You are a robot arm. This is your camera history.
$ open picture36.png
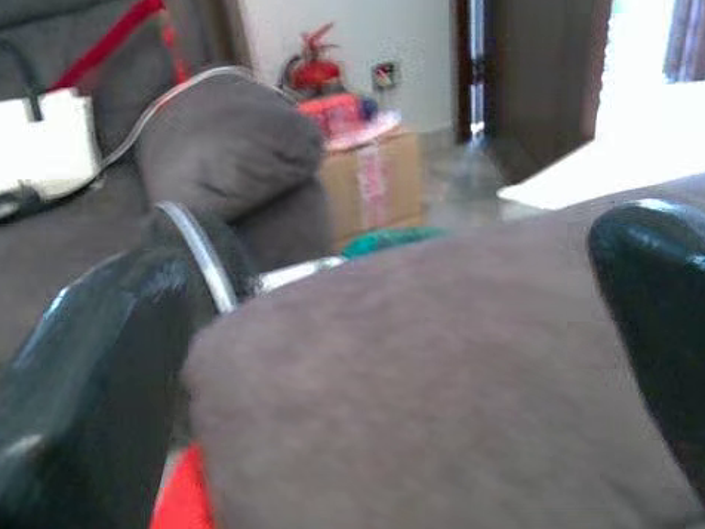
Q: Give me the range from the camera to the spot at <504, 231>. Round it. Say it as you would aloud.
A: Fifty-two centimetres
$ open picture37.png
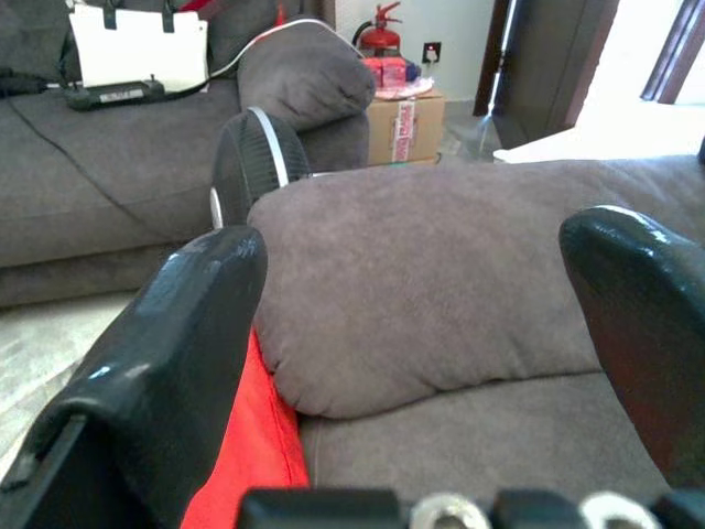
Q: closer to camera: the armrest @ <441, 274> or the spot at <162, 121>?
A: The armrest @ <441, 274>
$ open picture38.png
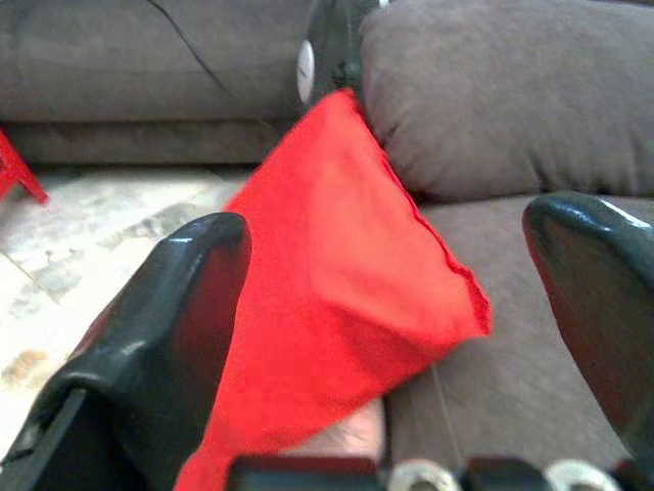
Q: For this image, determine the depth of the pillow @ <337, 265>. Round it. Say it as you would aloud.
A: Thirty centimetres
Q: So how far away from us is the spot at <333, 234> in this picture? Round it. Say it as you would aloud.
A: Thirty-two centimetres
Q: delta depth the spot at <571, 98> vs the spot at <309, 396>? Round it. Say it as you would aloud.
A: Seven centimetres
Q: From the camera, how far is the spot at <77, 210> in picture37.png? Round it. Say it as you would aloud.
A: Ninety-one centimetres
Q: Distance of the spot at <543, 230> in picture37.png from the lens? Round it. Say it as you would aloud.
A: Forty-eight centimetres
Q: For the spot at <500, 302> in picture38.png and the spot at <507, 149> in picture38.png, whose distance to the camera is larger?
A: The spot at <507, 149> in picture38.png
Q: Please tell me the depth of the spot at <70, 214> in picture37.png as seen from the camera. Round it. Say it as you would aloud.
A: Ninety-one centimetres
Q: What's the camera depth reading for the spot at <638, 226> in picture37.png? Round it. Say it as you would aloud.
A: Eight centimetres
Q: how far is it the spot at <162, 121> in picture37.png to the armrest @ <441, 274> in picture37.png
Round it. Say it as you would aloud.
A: Seventy-nine centimetres
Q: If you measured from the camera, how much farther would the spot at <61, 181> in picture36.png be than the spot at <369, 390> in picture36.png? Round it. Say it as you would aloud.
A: Sixty-eight centimetres
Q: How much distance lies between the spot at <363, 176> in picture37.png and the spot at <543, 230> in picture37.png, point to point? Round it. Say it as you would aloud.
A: Twenty-one centimetres
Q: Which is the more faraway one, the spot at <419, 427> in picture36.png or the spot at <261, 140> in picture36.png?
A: The spot at <261, 140> in picture36.png
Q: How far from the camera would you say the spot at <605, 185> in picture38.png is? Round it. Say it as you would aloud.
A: Forty-two centimetres
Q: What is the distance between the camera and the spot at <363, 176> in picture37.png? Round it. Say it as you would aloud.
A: Fifty-three centimetres
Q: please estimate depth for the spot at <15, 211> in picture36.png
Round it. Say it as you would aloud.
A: Ninety-nine centimetres
